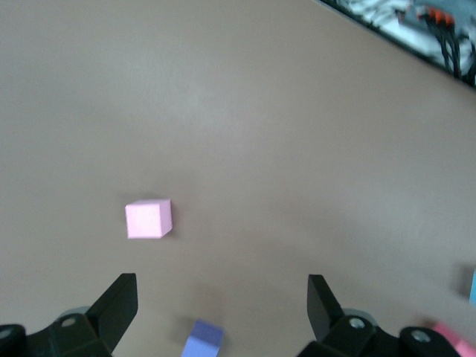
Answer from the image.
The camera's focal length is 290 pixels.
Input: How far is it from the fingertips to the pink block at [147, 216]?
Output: 37.7cm.
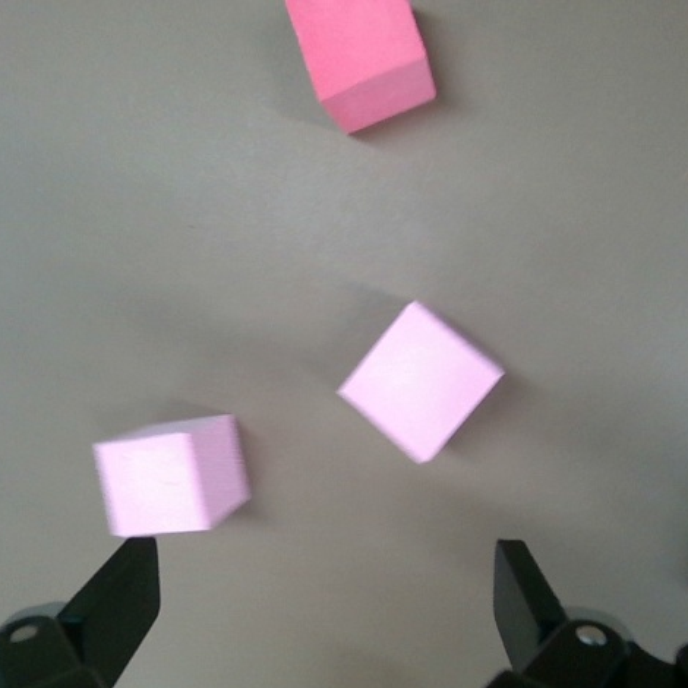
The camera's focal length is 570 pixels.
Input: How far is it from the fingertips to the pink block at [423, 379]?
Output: 14.7cm.
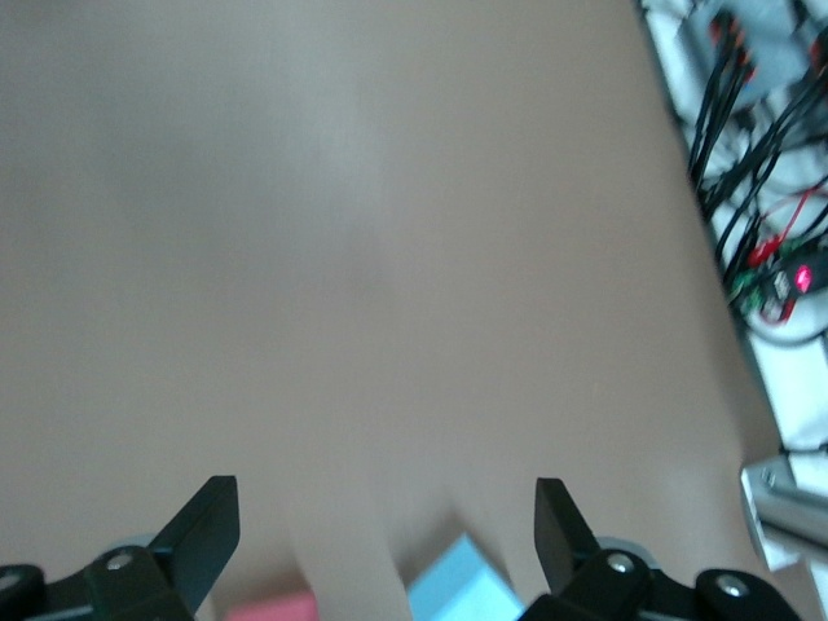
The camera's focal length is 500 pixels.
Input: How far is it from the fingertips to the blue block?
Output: 20.3cm.
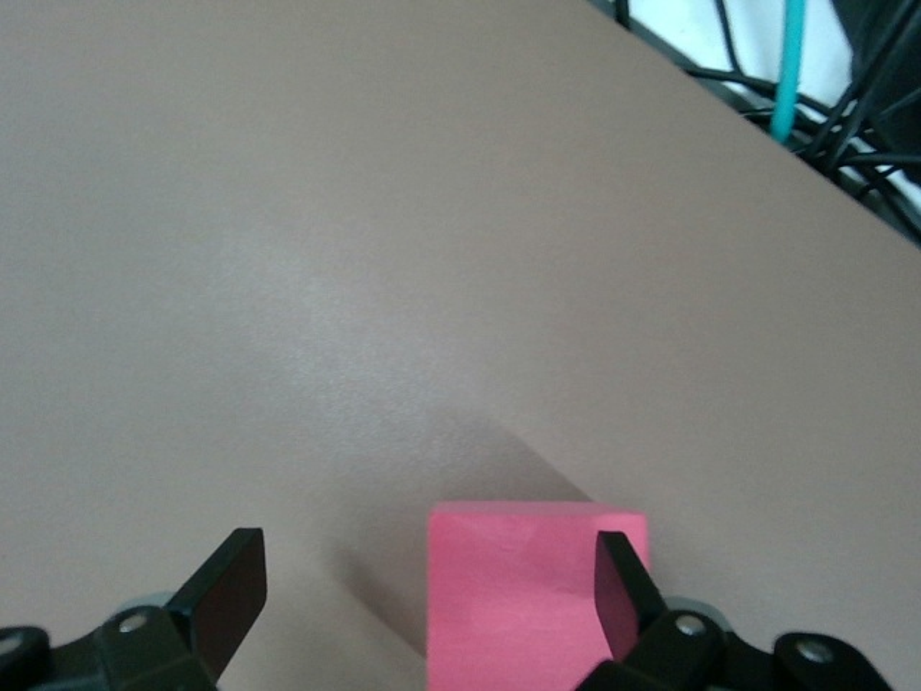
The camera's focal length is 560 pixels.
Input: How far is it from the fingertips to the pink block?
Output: 3.0cm.
